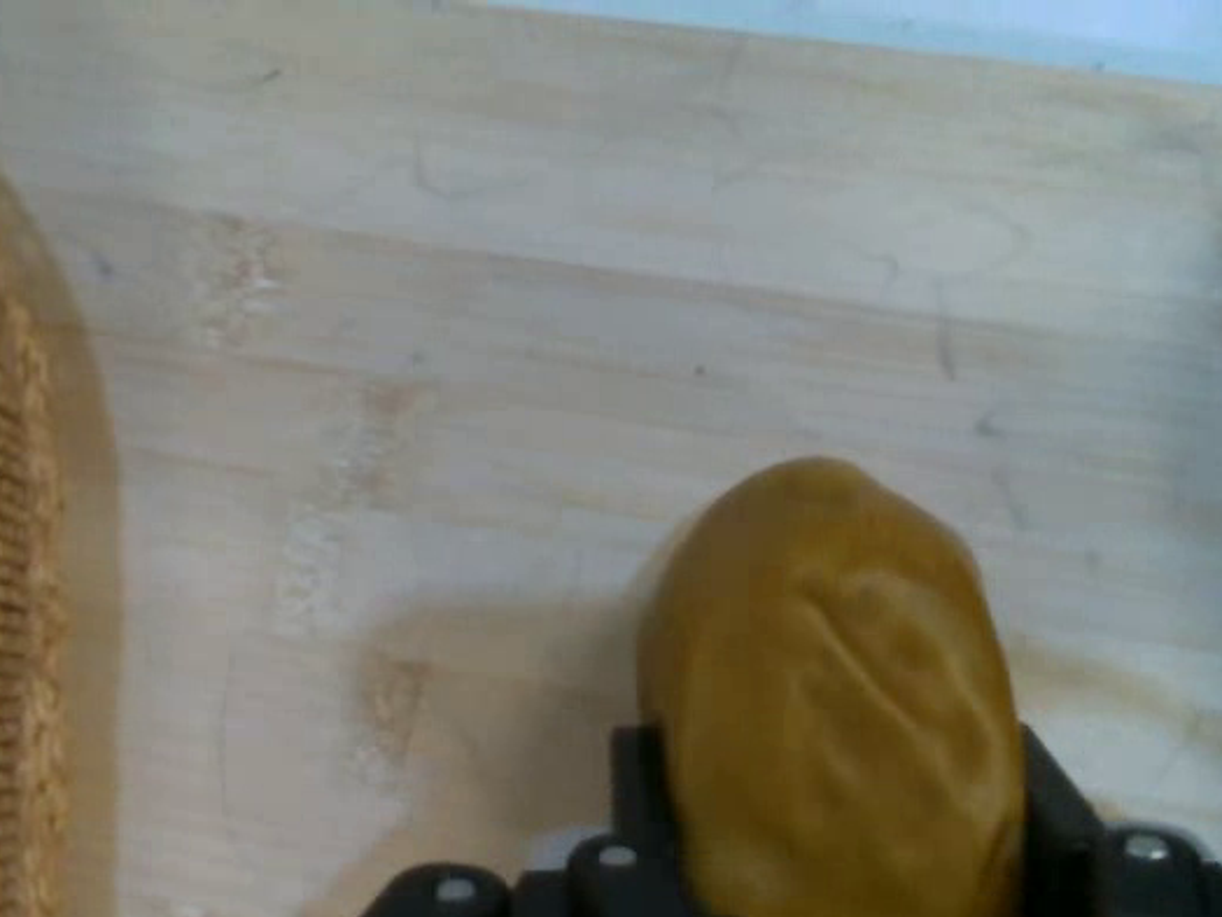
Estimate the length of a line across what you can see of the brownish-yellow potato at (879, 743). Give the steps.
True span ~ 4.0 cm
Opposite edges: (677, 807), (1013, 702)
Span in the image = sqrt((1013 - 677)**2 + (807 - 702)**2) = 352 px
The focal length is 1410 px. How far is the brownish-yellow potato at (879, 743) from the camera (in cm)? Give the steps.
Depth = focal length * true span / span in the image = 1410 * 4.0 / 352 = 16.0 cm
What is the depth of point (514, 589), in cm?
23.3
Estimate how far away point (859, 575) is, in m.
0.16
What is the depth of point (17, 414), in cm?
21.5
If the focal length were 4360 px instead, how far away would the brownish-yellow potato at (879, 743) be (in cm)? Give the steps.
Depth = focal length * true span / span in the image = 4360 * 4.0 / 352 = 49.5 cm
